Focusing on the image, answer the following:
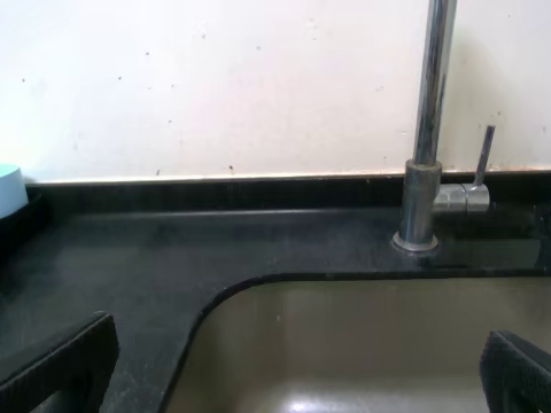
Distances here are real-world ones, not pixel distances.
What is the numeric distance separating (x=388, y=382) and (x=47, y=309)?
1.048 feet

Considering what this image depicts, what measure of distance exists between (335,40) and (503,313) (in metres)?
0.326

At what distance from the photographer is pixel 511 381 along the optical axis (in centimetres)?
8.1

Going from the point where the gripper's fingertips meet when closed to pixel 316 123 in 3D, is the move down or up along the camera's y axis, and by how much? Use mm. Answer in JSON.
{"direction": "up", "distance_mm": 133}

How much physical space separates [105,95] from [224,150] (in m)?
0.157

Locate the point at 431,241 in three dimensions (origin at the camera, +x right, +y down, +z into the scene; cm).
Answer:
(16.7, 3.7, 39.2)

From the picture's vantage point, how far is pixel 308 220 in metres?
0.464

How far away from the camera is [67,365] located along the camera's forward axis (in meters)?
0.080

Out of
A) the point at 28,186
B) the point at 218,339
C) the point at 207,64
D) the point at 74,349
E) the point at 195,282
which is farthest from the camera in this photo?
the point at 28,186

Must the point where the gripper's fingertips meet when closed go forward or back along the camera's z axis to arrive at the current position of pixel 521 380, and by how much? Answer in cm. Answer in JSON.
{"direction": "back", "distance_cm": 2.1}

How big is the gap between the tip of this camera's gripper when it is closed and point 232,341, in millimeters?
256

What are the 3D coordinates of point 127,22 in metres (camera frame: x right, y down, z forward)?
(-0.165, -0.207, 0.433)

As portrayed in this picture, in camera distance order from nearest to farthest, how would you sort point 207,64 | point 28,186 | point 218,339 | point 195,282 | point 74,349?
point 74,349, point 218,339, point 195,282, point 207,64, point 28,186

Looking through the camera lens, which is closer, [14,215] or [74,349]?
[74,349]

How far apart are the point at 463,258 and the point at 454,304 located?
62 mm

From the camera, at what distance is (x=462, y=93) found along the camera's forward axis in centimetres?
42.7

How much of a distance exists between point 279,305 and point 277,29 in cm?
29.7

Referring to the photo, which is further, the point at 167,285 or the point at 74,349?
the point at 167,285

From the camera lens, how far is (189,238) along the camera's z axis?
45.2 centimetres

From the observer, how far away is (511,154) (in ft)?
1.481

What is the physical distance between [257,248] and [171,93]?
21.5 centimetres

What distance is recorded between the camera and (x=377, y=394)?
30.0cm

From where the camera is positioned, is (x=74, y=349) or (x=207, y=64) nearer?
(x=74, y=349)

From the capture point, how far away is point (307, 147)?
47.3 centimetres

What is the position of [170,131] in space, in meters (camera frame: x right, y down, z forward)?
(-0.131, -0.094, 0.482)

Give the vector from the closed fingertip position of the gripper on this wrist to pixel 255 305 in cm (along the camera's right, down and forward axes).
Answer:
(-2.5, 6.1, 25.4)

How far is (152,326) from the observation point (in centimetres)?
32.6
